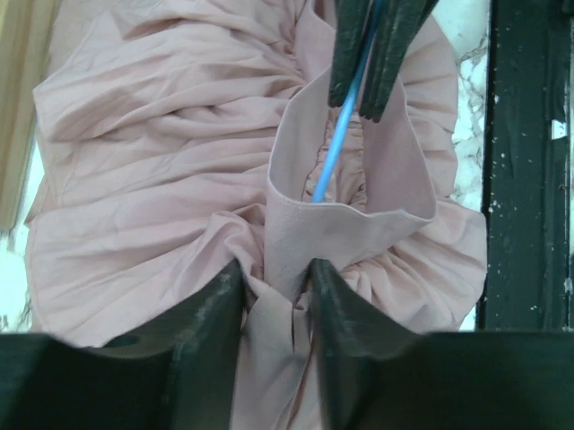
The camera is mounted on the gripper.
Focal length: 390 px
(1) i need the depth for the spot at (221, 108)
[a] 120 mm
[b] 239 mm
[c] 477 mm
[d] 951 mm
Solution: b
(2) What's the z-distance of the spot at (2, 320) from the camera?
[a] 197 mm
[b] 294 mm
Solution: b
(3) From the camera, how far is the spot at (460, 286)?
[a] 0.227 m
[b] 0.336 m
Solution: a
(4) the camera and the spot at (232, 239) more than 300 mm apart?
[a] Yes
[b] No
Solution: b
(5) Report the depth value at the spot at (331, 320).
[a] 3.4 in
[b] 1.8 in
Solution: a
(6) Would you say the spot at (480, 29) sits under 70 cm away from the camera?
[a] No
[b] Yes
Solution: b
